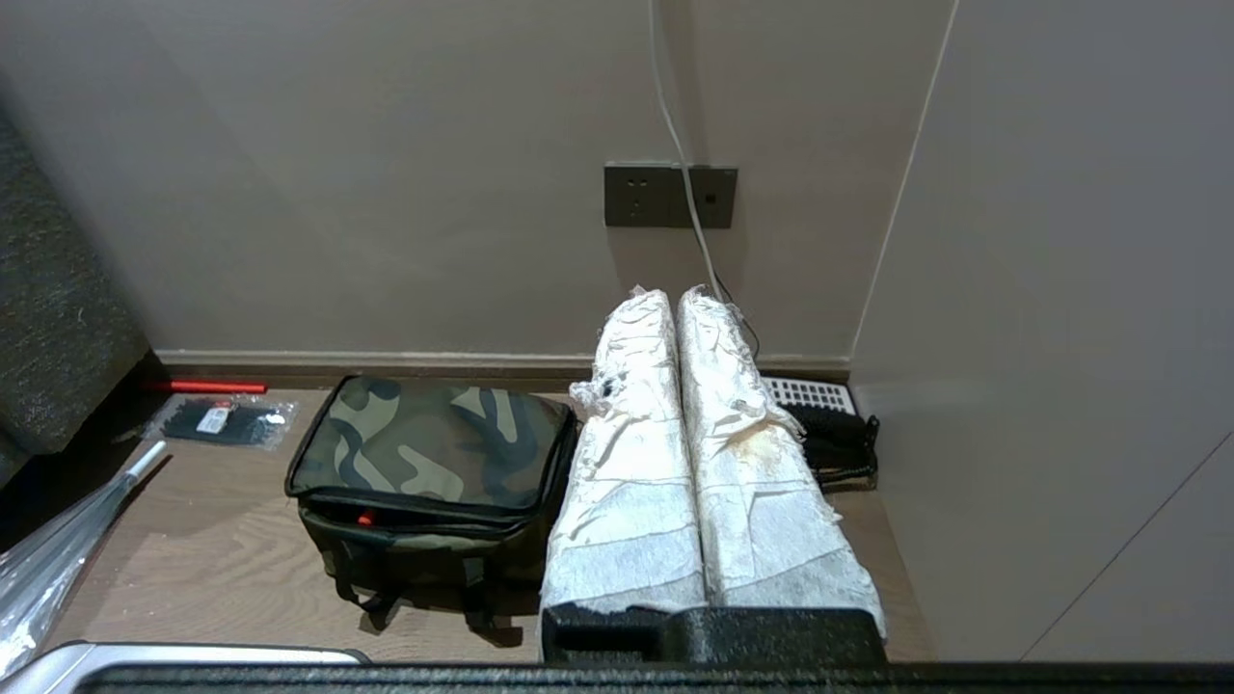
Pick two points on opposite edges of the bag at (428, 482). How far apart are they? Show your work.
Real size ≈ 25.1 cm
Opposite edges: (416, 585), (440, 382)
Apparent size = √((440 - 416)² + (585 - 382)²) = 204 px
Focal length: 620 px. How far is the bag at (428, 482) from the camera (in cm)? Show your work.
Distance from the camera = focal length × real size / apparent size = 620 × 25.1 / 204 = 76.3 cm
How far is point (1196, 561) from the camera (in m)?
0.395
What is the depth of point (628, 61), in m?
0.733
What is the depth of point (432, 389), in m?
0.814
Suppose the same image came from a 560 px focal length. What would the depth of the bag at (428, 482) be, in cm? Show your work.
Distance from the camera = focal length × real size / apparent size = 560 × 25.1 / 204 = 68.9 cm
